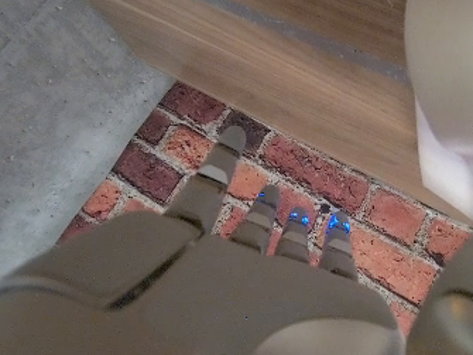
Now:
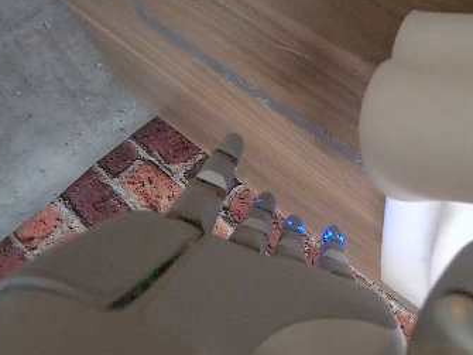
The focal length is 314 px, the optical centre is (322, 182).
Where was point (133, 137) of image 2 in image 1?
[160, 105]
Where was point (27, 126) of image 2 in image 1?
[65, 112]
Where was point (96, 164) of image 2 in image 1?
[135, 137]
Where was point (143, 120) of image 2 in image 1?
[163, 88]
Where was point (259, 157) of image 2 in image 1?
[286, 96]
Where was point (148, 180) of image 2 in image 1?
[186, 143]
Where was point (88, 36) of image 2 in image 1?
[97, 11]
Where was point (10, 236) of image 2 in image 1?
[79, 214]
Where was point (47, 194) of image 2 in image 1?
[96, 173]
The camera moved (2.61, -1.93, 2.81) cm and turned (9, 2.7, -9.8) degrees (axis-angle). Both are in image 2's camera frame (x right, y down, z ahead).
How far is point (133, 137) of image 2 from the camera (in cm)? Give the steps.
Same point in image 1: (160, 105)
Lens distortion: small, but non-square pixels can throw off triangulation
Depth by eye ~ 55.3 cm
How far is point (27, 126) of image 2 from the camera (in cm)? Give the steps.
Same point in image 1: (65, 112)
Lens distortion: small, but non-square pixels can throw off triangulation
Depth by eye ~ 49.1 cm
